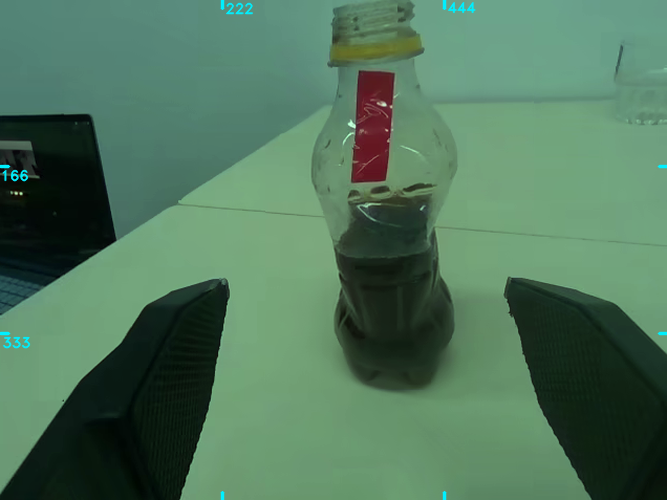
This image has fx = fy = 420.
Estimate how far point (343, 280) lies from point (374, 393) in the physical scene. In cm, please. 5.3
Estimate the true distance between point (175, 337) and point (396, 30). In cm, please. 11.9
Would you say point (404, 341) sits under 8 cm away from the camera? No.
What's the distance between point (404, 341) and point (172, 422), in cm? 12.9
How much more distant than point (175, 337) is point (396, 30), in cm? 6.5
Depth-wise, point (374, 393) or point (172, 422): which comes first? point (172, 422)
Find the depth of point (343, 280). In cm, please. 17.7
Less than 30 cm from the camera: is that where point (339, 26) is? Yes.
